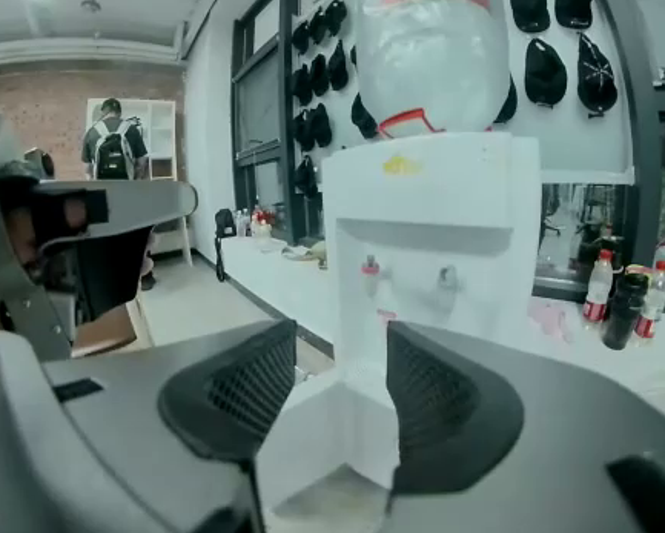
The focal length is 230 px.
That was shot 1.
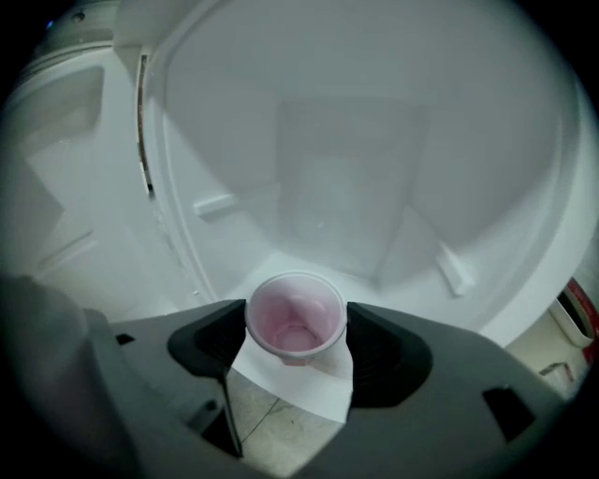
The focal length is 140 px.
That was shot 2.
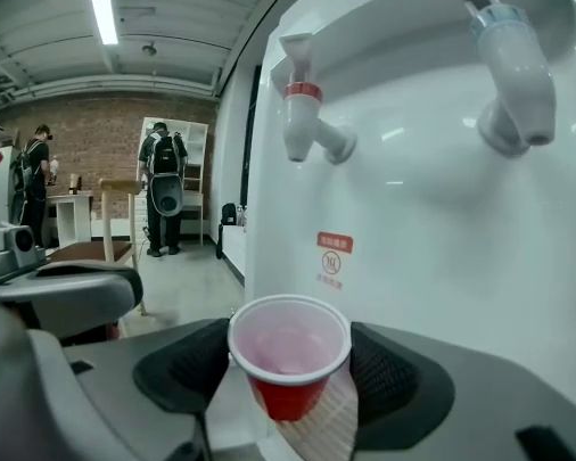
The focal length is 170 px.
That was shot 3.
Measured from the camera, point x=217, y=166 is 214.1 centimetres away.
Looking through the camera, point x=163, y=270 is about 137.7 centimetres away.
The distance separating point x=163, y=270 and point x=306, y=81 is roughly 179.4 centimetres.
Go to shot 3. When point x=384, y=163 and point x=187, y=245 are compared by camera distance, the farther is point x=187, y=245.
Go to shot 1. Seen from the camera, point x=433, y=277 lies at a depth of 31.0 centimetres.
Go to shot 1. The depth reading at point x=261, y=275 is 141.8 centimetres.
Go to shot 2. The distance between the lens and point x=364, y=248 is 19.8 centimetres.
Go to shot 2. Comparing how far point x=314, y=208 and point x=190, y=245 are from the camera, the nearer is point x=190, y=245.
